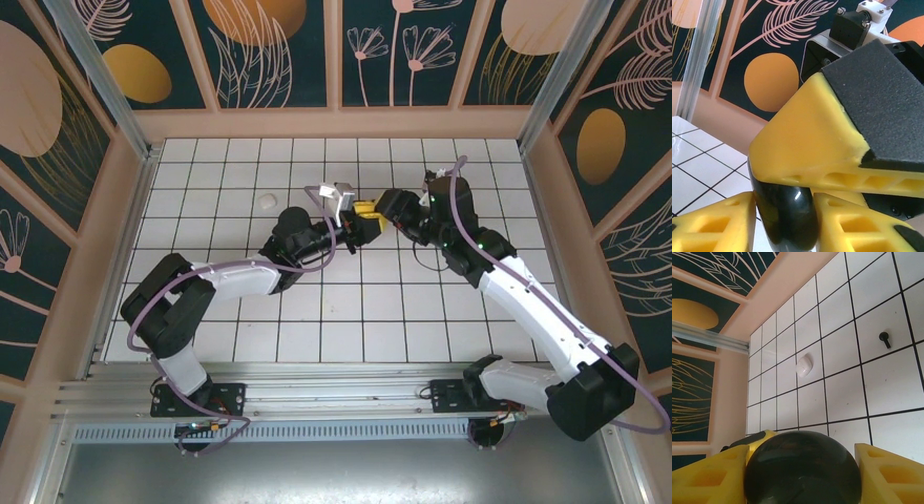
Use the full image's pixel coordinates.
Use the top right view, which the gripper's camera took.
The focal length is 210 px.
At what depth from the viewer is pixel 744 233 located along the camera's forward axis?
0.198 ft

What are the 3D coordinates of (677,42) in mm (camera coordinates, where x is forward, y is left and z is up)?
(566, 346, 239)

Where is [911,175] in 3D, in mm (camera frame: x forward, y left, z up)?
(64, -34, -15)

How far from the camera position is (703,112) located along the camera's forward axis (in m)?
0.701

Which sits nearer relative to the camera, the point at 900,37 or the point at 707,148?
the point at 900,37

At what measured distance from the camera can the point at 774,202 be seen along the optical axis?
72 millimetres

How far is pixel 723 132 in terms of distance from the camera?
0.694m

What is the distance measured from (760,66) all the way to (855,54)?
0.589 m

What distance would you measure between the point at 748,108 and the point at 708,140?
0.161 m

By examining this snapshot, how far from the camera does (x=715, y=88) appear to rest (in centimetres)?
67.2

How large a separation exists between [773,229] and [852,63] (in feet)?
0.214

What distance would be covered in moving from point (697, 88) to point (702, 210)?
2.296 feet

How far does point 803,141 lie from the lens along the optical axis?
0.212 ft

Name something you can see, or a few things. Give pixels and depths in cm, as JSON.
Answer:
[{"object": "glossy black case", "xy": [784, 210], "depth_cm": 7.1}]

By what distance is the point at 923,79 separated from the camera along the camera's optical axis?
97 mm

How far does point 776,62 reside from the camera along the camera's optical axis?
613 mm

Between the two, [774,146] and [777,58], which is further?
[777,58]

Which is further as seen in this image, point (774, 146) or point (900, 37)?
point (900, 37)
